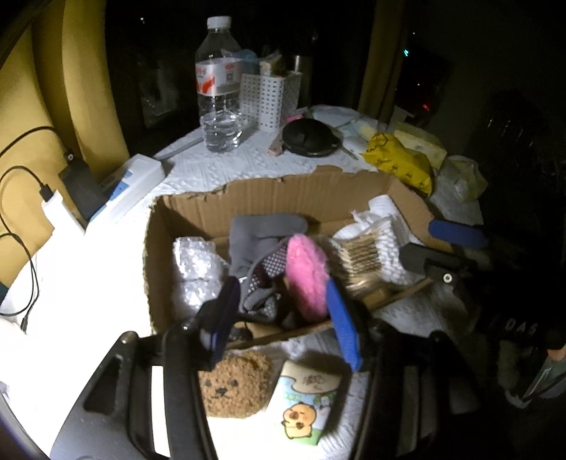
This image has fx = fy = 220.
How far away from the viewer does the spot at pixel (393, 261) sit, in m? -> 0.168
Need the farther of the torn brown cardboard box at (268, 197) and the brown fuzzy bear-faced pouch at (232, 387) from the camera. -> torn brown cardboard box
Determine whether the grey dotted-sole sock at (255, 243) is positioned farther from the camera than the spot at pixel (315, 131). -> no
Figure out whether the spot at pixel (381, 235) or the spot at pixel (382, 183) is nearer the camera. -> spot at pixel (381, 235)
